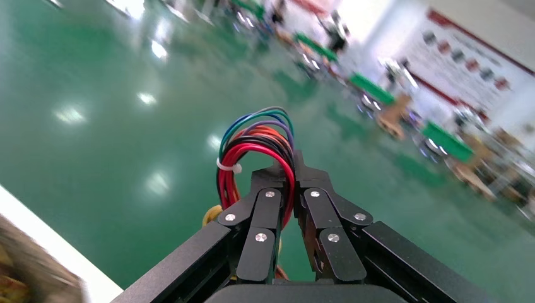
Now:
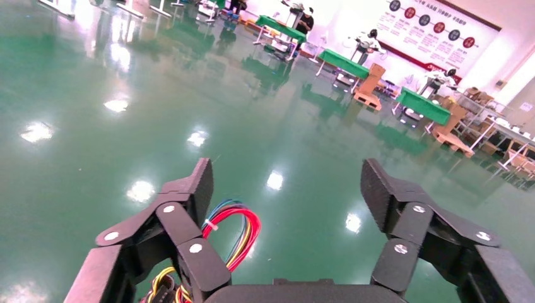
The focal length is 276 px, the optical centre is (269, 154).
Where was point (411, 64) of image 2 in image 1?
[439, 98]
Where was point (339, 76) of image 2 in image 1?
[365, 100]
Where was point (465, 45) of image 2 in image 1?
[497, 86]
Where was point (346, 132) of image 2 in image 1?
[365, 153]
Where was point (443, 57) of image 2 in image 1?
[473, 96]
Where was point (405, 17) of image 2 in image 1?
[439, 51]
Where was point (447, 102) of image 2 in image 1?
[472, 141]
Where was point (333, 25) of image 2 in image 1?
[366, 51]
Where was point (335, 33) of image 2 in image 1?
[367, 59]
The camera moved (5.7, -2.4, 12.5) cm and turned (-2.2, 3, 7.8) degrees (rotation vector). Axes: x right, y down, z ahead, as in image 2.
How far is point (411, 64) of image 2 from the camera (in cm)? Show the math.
Same point in image 1: (439, 98)
Lens distortion: small
Corrected for the turn = (439, 98) rotated by (2.2, -3, -7.8) degrees = (412, 67)
Shift in y = 67 - 64 = 3 px, too small to triangulate
Estimated depth ≈ 393.2 cm
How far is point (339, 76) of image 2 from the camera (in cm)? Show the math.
Same point in image 1: (365, 100)
Lens distortion: small
Corrected for the turn = (365, 100) rotated by (2.2, -3, -7.8) degrees = (341, 78)
Shift in x = 341 - 339 = 2 px, too small to triangulate
Estimated depth ≈ 376.0 cm
